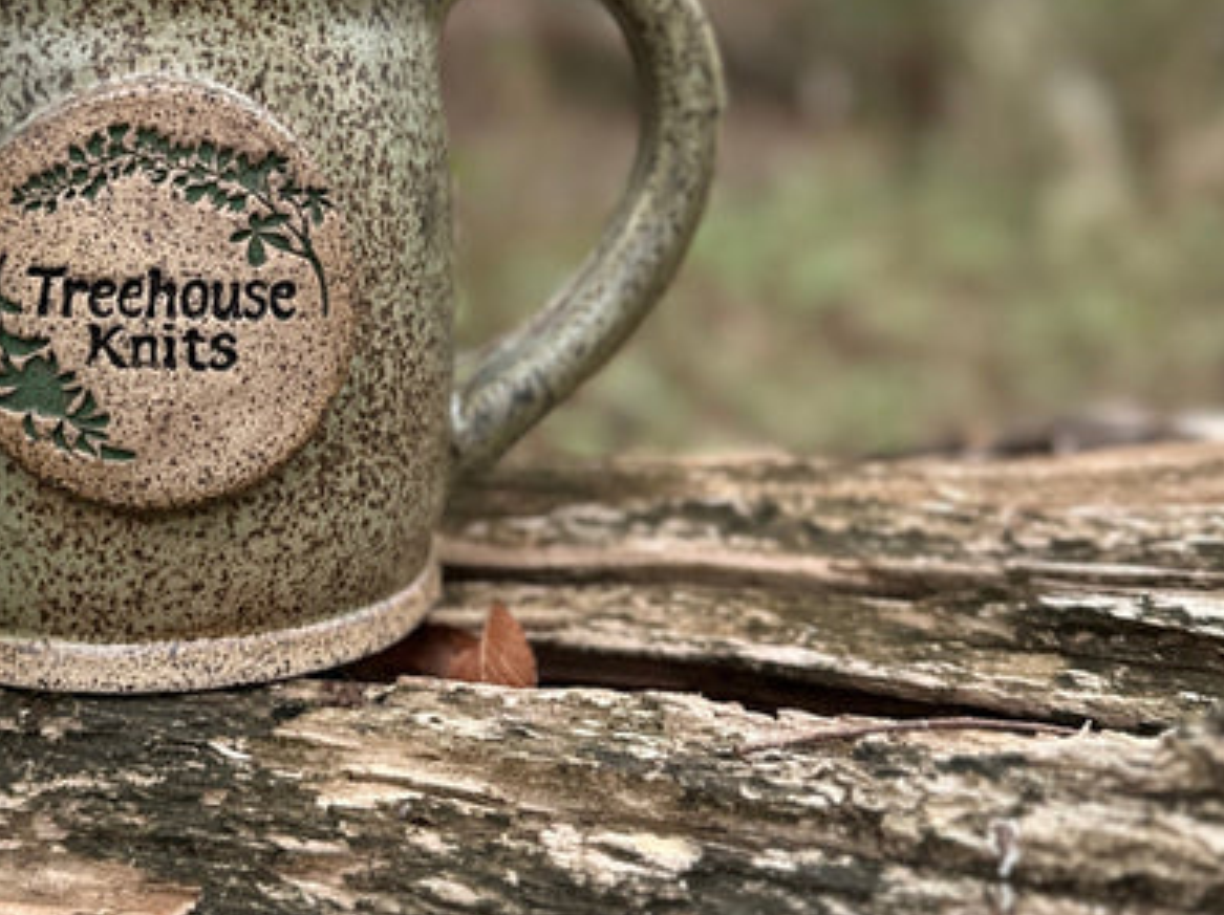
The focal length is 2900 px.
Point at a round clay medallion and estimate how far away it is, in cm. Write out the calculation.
Pixel: (149, 293)
Edges: (133, 504), (165, 80)
Span in pixels = √((165 − 133)² + (504 − 80)²) = 425 px
Actual span ≈ 5.7 cm
Depth = focal length × actual span ÷ span in pixels = 2900 × 5.7 ÷ 425 = 38.9 cm
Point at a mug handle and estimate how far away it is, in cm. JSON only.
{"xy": [646, 190], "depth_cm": 44.0}
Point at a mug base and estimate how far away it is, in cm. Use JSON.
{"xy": [149, 658], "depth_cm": 40.3}
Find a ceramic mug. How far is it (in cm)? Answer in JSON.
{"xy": [190, 234], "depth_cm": 38.9}
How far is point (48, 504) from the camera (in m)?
0.398
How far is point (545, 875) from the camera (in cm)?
36.5
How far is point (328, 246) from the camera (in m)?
0.395
